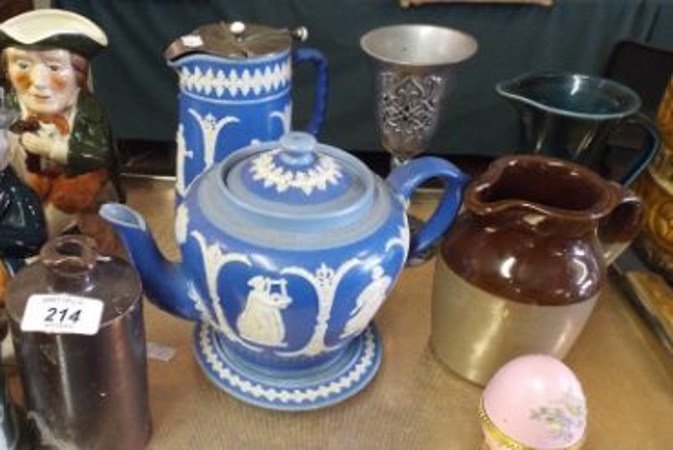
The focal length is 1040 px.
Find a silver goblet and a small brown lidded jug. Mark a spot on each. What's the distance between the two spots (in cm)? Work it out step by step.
Silver goblet: pixel (413, 84), depth ≈ 75.5 cm
Small brown lidded jug: pixel (82, 359), depth ≈ 57.6 cm
Difference across the image ≈ 27.7 cm
Depth difference = 75.5 - 57.6 = 17.9 cm
Total distance = sqrt(difference across the image^2 + depth difference^2) = sqrt(27.7^2 + 17.9^2) = 33.0 cm
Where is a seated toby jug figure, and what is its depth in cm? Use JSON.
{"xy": [60, 119], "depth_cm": 73.4}
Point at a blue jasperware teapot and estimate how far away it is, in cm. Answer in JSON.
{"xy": [290, 266], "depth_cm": 59.0}
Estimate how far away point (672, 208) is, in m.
0.763
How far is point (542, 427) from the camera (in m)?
0.594
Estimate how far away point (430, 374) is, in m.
0.711
